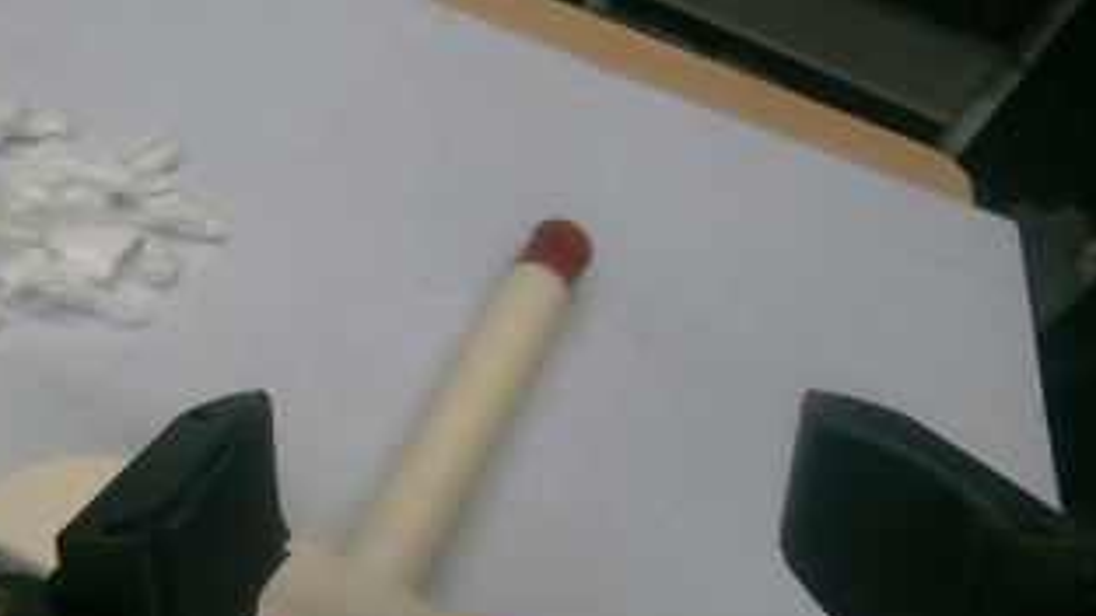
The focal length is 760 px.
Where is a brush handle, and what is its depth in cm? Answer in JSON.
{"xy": [407, 526], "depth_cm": 18.4}
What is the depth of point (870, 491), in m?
0.09
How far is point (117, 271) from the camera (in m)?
0.23
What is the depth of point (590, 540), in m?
0.20
